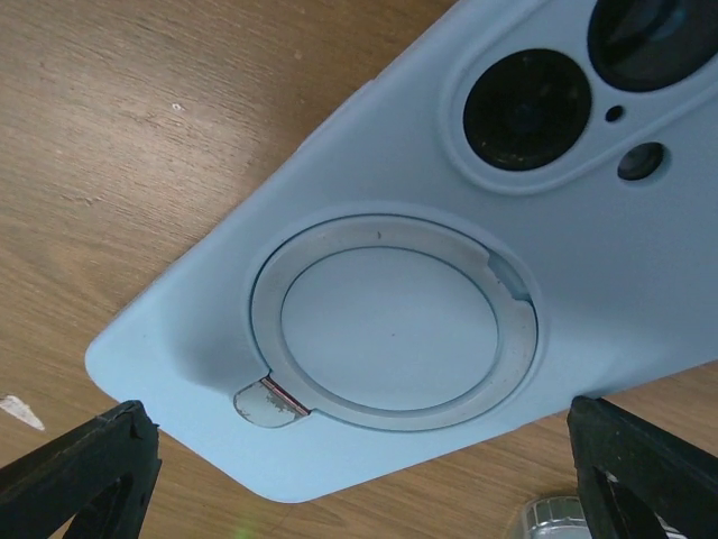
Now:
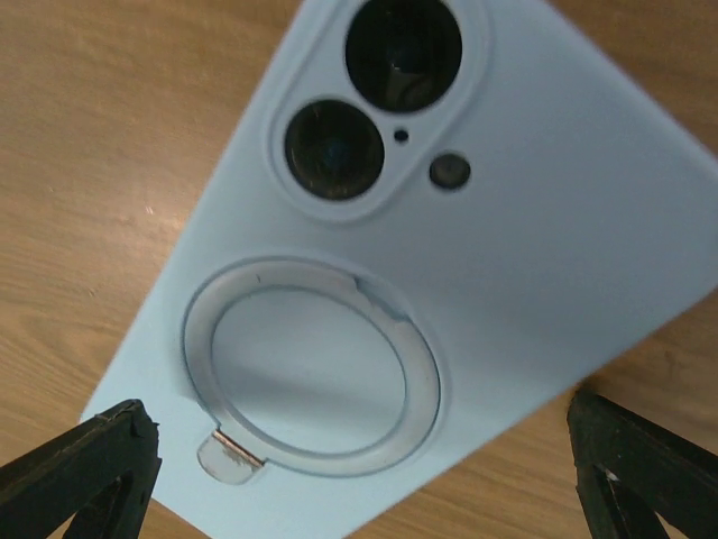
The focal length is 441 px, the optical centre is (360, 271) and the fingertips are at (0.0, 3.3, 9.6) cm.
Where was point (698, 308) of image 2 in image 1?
out of view
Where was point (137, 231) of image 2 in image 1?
[157, 131]
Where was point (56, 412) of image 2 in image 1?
[34, 335]
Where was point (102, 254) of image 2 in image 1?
[106, 156]
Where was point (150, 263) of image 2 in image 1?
[169, 171]
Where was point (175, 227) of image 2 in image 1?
[209, 130]
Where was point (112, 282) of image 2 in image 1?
[117, 192]
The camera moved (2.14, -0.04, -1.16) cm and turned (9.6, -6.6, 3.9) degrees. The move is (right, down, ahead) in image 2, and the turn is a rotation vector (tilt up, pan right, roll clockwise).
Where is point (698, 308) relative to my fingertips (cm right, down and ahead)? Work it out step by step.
Match in image 1: out of view, so can't triangulate
Estimated depth ~ 7.8 cm
Right of the camera = (x - centre x) * depth / focal length = (698 - 360) * 7.8 / 441 = 6.0 cm
Down from the camera = (y - centre y) * depth / focal length = (308 - 271) * 7.8 / 441 = 0.7 cm
From the fingertips = (right, down, depth) - fingertips = (6.0, 0.7, 7.8) - (0.0, 3.3, 9.6) = (6.0, -2.6, -1.8) cm
Would closing now pinch that exact spot? no
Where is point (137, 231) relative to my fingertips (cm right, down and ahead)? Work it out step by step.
Match in image 1: (157, 131)
Lens distortion: small
With the camera's turn undone = (157, 131) rotated by (-9.6, 6.6, -3.9) degrees = (216, 224)
Shift in x = 216 - 137 = 79 px
Pixels from centre = 216 - 360 = -144 px
Depth = (focal length * move right - pixels from centre * move ahead) / shift = (441 * 2.14 - (-144) * (-1.16)) / 79 = (943.74 - 167.04) / 79 = 776.7 / 79 = 9.8 cm
Right of the camera = (x - centre x) * depth / focal length = (137 - 360) * 9.8 / 441 = -5.0 cm
Down from the camera = (y - centre y) * depth / focal length = (231 - 271) * 9.8 / 441 = -0.9 cm
From the fingertips = (right, down, depth) - fingertips = (-5.0, -0.9, 9.8) - (0.0, 3.3, 9.6) = (-5.0, -4.2, 0.2) cm
Would closing now pinch that exact spot? no
